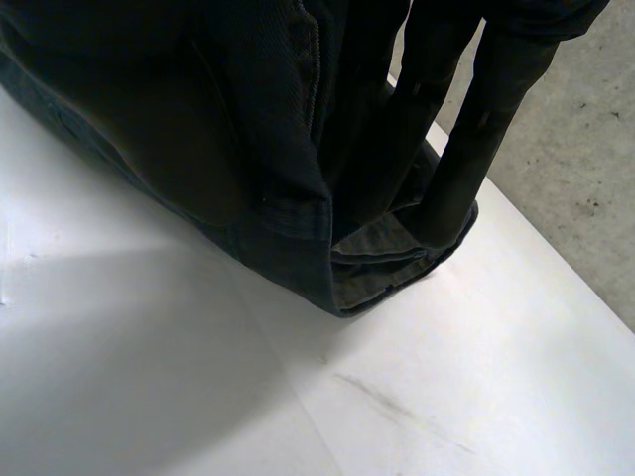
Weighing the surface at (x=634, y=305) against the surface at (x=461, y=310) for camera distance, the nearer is the surface at (x=461, y=310).
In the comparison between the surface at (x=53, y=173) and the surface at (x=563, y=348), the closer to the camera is the surface at (x=53, y=173).
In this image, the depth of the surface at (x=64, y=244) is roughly 131 mm.
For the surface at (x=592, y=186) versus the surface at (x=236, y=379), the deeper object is the surface at (x=592, y=186).
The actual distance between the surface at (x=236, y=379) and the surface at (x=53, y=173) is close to 105 mm.
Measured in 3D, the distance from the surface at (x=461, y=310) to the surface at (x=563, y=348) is 133 mm.
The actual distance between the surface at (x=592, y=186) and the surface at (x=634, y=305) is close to 167 mm.
